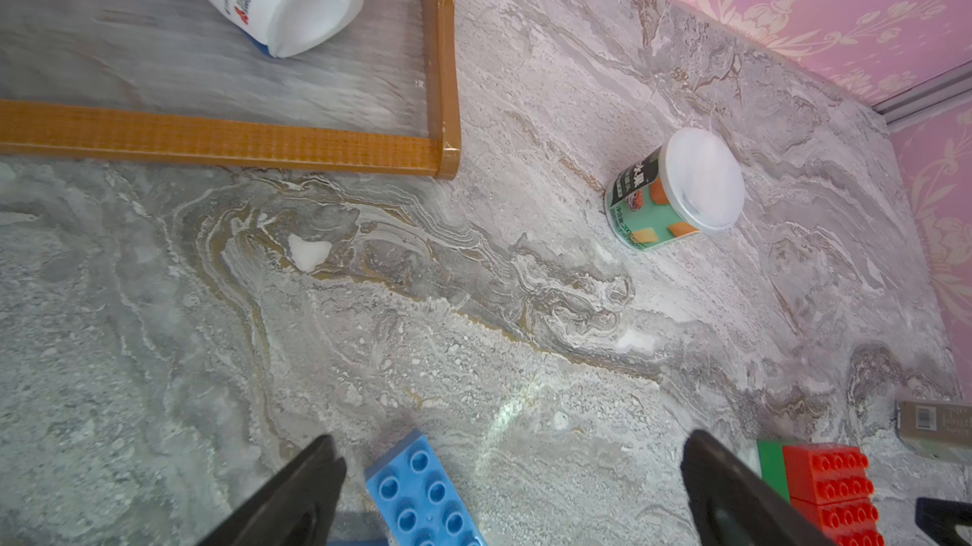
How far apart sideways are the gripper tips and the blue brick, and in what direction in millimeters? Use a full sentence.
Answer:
Measured left/right from the fingertips, the blue brick sits 42 mm left.
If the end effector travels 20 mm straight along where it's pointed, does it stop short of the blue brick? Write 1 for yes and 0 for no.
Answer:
1
